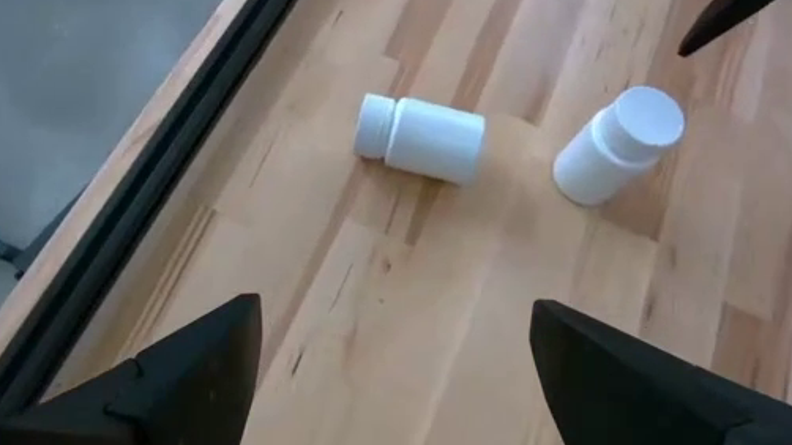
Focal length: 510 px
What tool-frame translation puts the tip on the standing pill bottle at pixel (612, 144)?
4.7 inches to the right, then 0.5 inches up, then 6.5 inches forward

